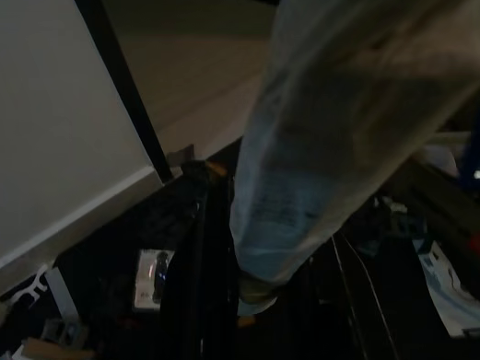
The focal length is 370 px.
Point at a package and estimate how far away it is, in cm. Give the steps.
Location: (154, 261)
Endpoints: (147, 310), (157, 249)
Span in pixels = sqrt((157 - 147)^2 + (310 - 249)^2) = 62 px
Real span: about 10.6 cm
Depth = focal length * real span / span in pixels = 370 * 10.6 / 62 = 63.3 cm
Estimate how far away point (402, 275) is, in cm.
61.7
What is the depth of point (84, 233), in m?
0.72
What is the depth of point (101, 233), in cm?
72.1
